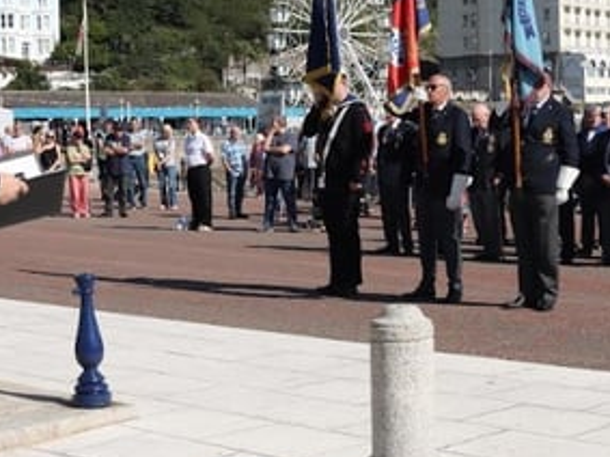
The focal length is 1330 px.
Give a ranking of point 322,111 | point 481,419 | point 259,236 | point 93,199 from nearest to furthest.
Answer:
1. point 481,419
2. point 322,111
3. point 259,236
4. point 93,199

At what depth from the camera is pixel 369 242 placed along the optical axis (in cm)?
2189

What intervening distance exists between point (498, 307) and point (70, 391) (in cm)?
526

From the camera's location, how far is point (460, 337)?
11.3m

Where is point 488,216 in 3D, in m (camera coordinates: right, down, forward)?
(2.50, -0.16, 18.02)

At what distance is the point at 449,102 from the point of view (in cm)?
1434

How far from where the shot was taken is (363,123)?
46.4ft

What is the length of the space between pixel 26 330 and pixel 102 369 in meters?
2.32

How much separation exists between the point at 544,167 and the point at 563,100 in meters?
1.03

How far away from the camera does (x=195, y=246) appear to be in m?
21.4

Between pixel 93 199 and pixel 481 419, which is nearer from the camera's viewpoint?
pixel 481 419

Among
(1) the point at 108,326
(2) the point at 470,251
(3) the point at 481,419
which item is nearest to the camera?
(3) the point at 481,419

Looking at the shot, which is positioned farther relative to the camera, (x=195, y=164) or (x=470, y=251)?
(x=195, y=164)

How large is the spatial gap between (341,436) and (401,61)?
38.4 ft

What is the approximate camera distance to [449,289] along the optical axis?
539 inches

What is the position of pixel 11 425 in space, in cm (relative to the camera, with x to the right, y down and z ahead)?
(-167, 113, 784)

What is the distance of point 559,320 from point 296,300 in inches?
123

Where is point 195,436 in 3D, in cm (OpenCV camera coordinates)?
(-64, 122, 793)

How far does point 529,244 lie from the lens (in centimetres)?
1282

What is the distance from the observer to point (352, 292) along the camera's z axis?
14.3 m

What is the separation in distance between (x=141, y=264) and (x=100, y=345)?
1042cm

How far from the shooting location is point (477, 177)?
59.3 feet

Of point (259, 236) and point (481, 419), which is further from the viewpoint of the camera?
point (259, 236)
